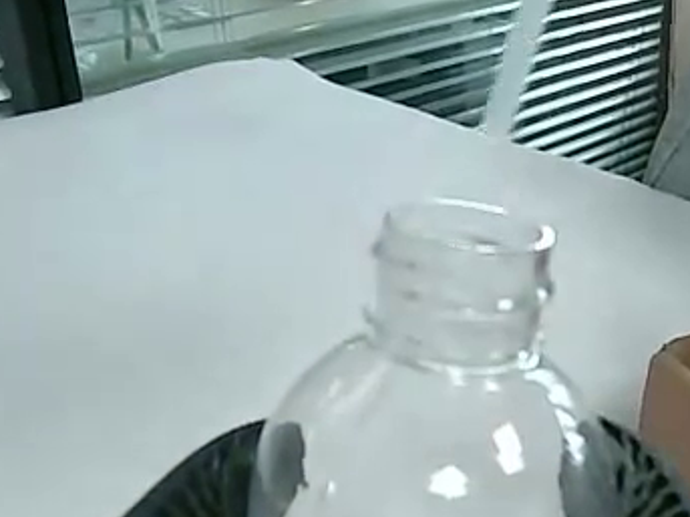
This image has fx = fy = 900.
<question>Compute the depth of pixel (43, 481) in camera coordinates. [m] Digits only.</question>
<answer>0.325</answer>
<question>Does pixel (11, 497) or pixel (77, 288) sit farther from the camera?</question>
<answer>pixel (77, 288)</answer>
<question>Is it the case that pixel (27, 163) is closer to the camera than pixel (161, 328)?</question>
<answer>no</answer>
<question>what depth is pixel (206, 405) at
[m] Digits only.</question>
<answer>0.359</answer>
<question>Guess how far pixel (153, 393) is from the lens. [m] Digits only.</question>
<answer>0.367</answer>
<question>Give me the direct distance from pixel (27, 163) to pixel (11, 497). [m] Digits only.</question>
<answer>0.310</answer>
